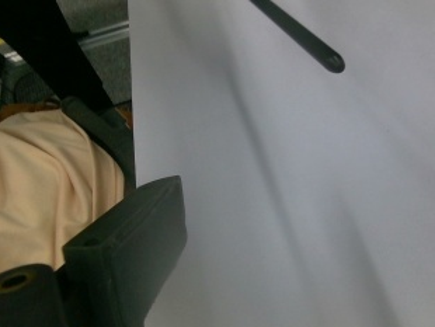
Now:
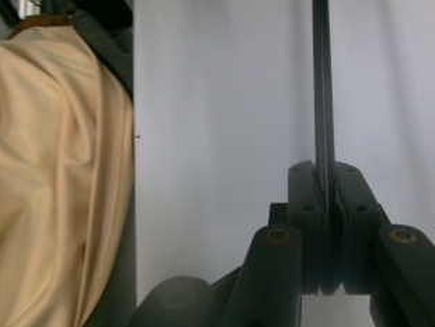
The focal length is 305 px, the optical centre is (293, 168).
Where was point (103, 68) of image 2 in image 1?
[93, 143]
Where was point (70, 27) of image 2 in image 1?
[59, 110]
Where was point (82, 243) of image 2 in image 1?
hidden
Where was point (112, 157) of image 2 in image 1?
hidden
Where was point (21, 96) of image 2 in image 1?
[18, 170]
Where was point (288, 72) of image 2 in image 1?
[265, 127]
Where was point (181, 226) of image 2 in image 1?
[187, 259]
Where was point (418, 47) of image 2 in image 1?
[358, 103]
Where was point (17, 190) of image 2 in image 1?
[14, 255]
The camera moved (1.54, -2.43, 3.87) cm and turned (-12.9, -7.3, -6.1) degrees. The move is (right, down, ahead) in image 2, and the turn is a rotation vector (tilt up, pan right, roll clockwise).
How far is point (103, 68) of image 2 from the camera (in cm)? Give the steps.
Match in image 1: (93, 143)
Lens distortion: small
Corrected for the turn = (93, 143) rotated by (12.9, 7.3, 6.1) degrees = (143, 57)
Disparity in x = 143 - 103 = 40 px
Pixels from centre = 143 - 293 = -150 px
Depth = (focal length × move right - pixels from centre × move ahead) / disparity = (305 × 1.54 - (-150) × 3.87) / 40 = (469.7 - (-580.5)) / 40 = 1050.2 / 40 = 26.3 cm
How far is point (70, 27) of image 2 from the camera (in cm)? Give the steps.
Match in image 1: (59, 110)
Lens distortion: small
Corrected for the turn = (59, 110) rotated by (12.9, 7.3, 6.1) degrees = (111, 20)
Disparity in x = 111 - 70 = 41 px
Pixels from centre = 111 - 293 = -182 px
Depth = (focal length × move right - pixels from centre × move ahead) / disparity = (305 × 1.54 - (-182) × 3.87) / 41 = (469.7 - (-704.34)) / 41 = 1174.04 / 41 = 28.6 cm
